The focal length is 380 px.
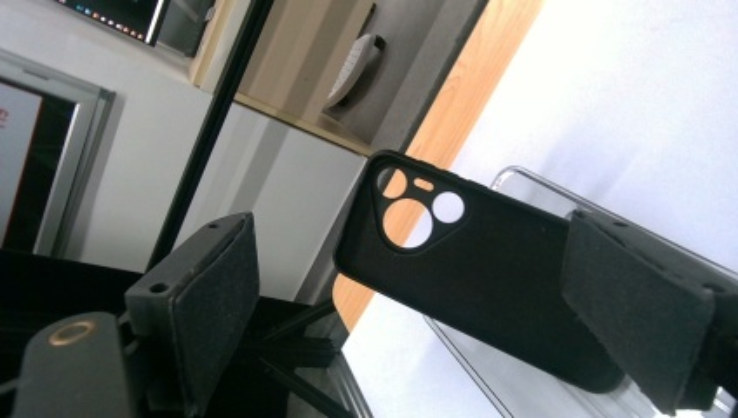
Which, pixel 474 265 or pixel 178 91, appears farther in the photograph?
pixel 178 91

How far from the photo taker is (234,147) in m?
1.247

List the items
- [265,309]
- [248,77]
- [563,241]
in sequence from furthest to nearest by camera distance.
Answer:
[265,309], [248,77], [563,241]

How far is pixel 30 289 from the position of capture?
963mm

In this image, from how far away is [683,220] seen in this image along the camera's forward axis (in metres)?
0.197

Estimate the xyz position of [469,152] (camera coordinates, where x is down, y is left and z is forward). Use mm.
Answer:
(-49, -86, 328)

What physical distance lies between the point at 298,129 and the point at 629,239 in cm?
131.5

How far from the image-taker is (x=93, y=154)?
107.6 centimetres

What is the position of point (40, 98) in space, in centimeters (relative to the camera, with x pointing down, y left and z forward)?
(-28.5, 85.1, 96.8)

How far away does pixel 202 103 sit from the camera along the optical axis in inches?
44.93

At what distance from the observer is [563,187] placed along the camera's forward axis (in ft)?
0.832

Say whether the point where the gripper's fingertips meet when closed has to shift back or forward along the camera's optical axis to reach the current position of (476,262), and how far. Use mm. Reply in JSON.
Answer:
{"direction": "forward", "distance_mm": 96}

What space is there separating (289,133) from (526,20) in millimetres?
1060

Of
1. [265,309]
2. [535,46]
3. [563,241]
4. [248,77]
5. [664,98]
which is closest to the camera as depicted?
[563,241]

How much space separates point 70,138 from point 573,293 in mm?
1306

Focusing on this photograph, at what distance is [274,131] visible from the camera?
4.203 feet

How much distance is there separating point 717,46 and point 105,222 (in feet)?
4.660

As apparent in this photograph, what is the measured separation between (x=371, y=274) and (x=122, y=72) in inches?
44.31

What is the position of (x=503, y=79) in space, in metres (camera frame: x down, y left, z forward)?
(-0.109, -0.113, 0.317)

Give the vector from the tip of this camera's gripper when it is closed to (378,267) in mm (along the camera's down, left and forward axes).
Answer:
(27, 5, 110)

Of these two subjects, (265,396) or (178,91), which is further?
(265,396)

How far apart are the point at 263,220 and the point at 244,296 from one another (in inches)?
53.99

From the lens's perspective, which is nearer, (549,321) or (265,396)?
(549,321)

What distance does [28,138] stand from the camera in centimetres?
99.4

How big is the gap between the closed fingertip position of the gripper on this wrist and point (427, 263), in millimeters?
108

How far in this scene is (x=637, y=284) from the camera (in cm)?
7.2

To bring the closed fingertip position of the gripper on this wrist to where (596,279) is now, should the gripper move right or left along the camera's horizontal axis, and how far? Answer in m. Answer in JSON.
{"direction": "right", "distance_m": 0.042}
